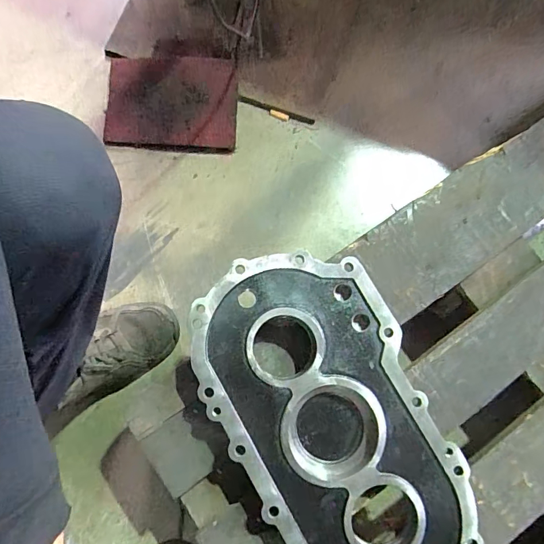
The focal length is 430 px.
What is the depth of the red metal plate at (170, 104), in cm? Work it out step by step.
Endpoints: (107, 102), (237, 102)
Physical size ~ 22.3 cm
Size in pixels = 237 - 107 = 130 px
Depth = focal length * physical size / size in pixels = 430 * 22.3 / 130 = 73.8 cm
